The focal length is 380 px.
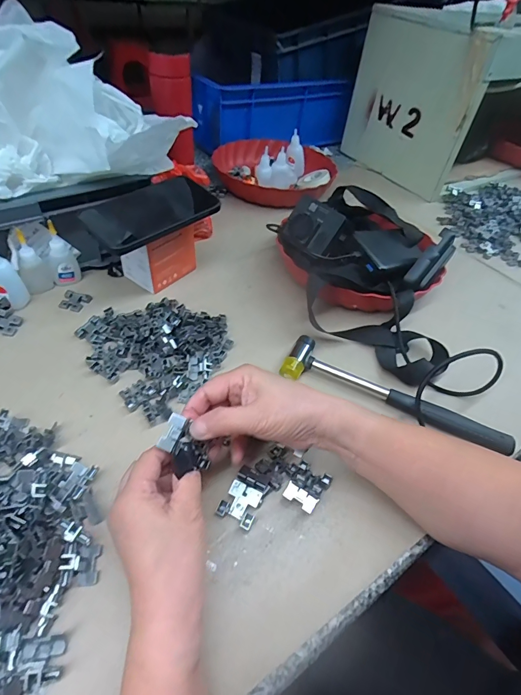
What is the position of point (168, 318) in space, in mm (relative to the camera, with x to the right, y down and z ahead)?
(-109, -35, 457)

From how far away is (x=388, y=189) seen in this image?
88.4 cm

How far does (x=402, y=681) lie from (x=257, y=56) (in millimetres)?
1148

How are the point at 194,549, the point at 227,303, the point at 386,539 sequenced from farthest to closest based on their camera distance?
the point at 227,303
the point at 386,539
the point at 194,549

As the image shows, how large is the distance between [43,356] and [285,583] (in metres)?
0.35

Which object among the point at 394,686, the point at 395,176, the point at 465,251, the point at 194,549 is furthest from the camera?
the point at 395,176

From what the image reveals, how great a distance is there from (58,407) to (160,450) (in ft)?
0.54

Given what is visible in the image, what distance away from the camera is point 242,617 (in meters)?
0.28

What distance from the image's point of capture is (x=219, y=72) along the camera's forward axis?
101.8cm

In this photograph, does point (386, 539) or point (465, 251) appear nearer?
point (386, 539)

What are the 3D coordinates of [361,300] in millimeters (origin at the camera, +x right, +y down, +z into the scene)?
(133, -62, 501)

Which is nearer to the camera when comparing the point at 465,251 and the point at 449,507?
the point at 449,507

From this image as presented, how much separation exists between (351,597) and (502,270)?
0.60 metres

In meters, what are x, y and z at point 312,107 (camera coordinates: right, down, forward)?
(0.124, -0.578, 0.921)

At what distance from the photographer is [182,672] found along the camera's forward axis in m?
0.21

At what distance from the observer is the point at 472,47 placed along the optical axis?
671 mm

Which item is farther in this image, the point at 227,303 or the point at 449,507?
the point at 227,303

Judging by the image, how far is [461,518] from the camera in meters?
0.30

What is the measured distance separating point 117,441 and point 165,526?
148 millimetres

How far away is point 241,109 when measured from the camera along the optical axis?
83.8cm

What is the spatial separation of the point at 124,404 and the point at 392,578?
0.960 ft

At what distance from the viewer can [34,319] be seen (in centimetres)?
47.4

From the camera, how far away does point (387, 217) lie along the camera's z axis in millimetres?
594
